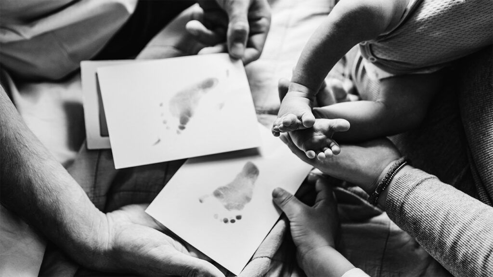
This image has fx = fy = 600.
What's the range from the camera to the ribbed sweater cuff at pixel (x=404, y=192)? Roughly 0.618 metres
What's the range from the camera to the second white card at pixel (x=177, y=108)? Roughly 0.713 metres
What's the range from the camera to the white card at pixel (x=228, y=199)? Roughly 0.675 metres
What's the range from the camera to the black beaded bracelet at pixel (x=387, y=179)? Roughly 0.634 metres
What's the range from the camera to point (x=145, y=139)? Roughly 0.694 metres
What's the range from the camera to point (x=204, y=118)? Roughly 0.710 metres
